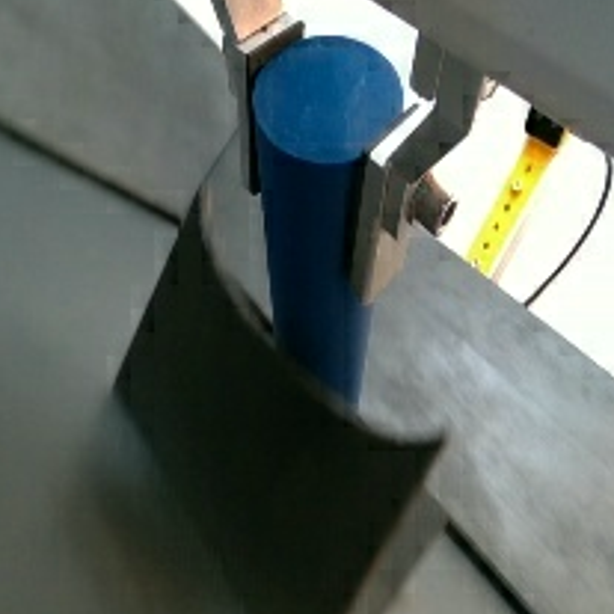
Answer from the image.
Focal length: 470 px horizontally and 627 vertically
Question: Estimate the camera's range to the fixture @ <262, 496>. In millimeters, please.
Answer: ~156 millimeters

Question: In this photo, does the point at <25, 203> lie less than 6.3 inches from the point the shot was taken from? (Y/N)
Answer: N

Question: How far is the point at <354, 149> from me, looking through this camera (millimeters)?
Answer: ~113 millimeters

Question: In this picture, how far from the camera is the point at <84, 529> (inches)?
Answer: ~5.2 inches

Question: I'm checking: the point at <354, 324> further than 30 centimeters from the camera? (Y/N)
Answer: N

